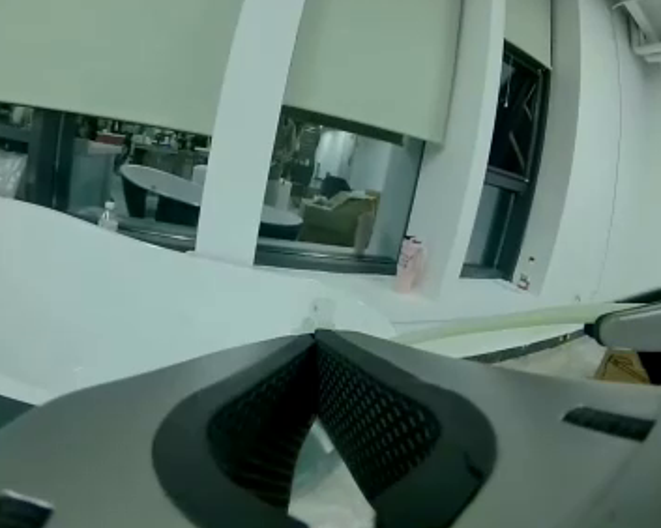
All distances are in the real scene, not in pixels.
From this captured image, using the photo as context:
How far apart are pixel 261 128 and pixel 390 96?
1.948 ft

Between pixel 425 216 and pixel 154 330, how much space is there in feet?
4.002

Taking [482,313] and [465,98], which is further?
[482,313]

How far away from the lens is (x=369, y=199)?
140.0 centimetres

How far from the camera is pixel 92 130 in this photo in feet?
2.990

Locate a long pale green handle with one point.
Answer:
[508,319]

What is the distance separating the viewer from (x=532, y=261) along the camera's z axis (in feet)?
4.979

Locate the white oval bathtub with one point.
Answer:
[2,291]

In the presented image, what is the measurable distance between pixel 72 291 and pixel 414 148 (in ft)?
5.140

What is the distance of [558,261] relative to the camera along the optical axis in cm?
150.4

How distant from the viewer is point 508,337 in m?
1.569

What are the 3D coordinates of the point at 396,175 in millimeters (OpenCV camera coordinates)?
(345, -450, 1390)

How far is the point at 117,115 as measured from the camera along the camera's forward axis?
0.767 m

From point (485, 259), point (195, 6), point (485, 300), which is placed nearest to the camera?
point (195, 6)

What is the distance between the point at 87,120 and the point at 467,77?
1.741 meters

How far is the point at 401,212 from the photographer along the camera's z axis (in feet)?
4.869

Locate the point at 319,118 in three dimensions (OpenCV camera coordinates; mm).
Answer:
(-47, -634, 1125)

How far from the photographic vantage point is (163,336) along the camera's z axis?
855 mm

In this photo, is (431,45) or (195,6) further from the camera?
(431,45)
